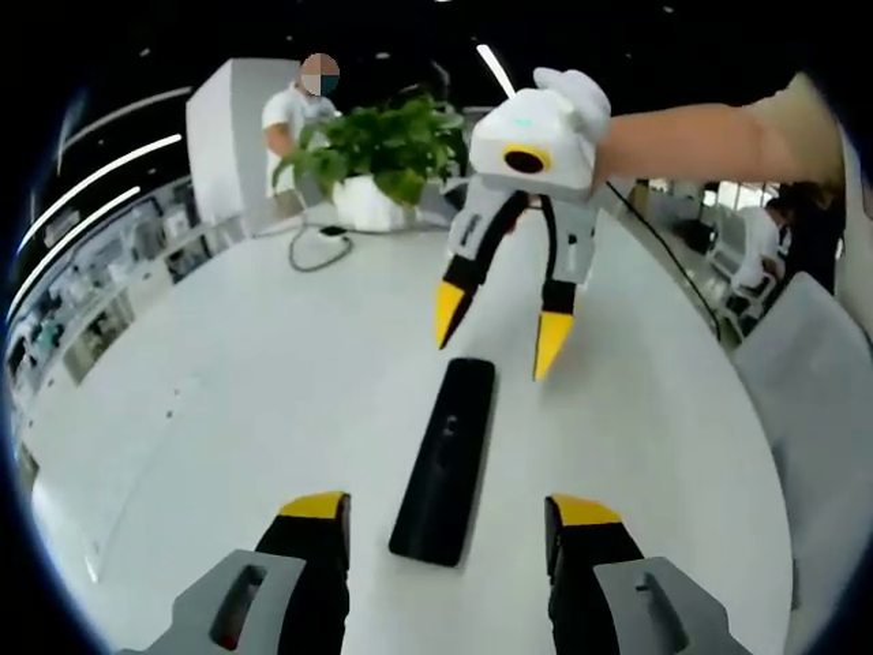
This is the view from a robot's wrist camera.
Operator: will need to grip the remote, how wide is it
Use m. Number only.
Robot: 0.039
